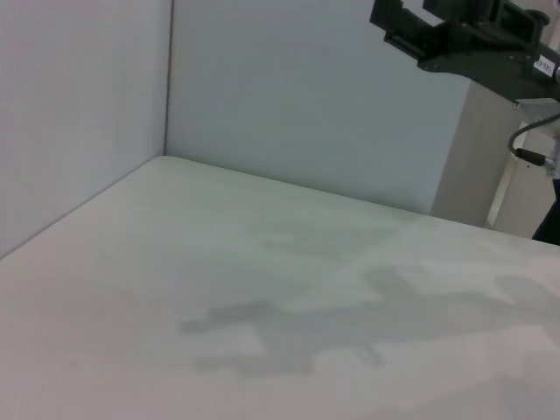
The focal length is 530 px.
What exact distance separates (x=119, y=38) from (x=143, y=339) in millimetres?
332

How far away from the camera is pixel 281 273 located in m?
0.530

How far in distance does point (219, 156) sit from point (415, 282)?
0.336 m

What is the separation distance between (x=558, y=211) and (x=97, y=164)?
2.822ft

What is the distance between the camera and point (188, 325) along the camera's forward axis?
433 millimetres

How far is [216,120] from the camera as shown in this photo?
73.2 centimetres

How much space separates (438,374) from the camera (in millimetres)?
430

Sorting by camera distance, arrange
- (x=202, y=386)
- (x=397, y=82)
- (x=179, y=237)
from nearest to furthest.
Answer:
(x=202, y=386) < (x=179, y=237) < (x=397, y=82)

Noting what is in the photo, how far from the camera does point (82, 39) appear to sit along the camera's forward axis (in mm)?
510

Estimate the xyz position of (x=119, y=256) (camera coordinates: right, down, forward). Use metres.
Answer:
(-0.148, 0.042, 0.511)

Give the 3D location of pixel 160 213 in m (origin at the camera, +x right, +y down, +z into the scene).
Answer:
(-0.128, 0.001, 0.603)

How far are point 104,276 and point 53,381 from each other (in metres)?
0.129

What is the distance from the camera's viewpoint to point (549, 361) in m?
0.469

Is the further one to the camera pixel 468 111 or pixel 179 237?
pixel 468 111

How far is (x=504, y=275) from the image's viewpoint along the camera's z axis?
60.6 centimetres

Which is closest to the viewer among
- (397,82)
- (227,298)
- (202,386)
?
(202,386)

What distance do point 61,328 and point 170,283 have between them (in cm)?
10.5

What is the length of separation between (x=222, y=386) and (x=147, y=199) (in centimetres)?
31.0

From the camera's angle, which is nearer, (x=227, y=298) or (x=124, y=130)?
(x=227, y=298)

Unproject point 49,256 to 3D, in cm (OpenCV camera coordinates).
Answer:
(-20.5, 4.0, 49.2)

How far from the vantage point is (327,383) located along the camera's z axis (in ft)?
1.306

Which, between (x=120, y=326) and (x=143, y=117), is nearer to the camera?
(x=120, y=326)

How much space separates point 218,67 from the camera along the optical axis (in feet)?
2.316
